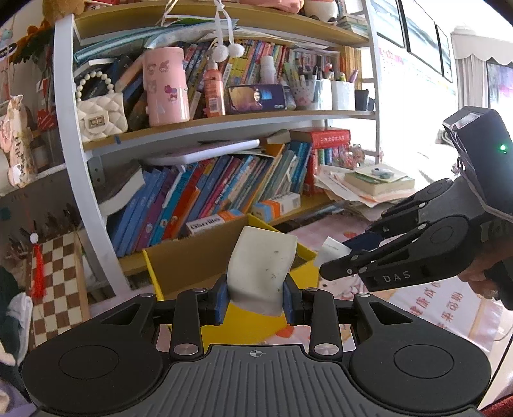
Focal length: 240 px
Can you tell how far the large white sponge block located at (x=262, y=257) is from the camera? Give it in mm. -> 145mm.
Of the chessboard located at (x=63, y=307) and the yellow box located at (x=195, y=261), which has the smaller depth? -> The chessboard.
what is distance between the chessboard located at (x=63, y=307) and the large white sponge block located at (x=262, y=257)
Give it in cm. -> 42cm.
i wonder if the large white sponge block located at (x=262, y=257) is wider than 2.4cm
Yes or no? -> Yes.
